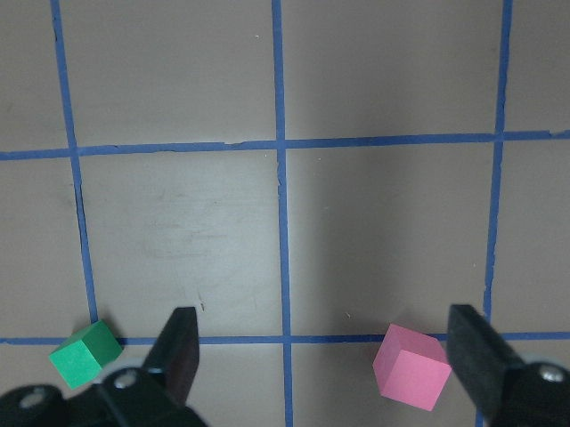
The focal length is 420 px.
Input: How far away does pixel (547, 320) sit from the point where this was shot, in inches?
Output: 19.4 inches.
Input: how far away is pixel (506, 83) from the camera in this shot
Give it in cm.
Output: 44.4 centimetres.
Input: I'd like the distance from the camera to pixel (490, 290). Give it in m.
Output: 0.489 metres.
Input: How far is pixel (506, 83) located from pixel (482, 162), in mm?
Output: 87 millimetres.
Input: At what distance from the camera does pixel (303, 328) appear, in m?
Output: 0.508 metres.
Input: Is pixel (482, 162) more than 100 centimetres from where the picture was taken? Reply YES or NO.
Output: NO.
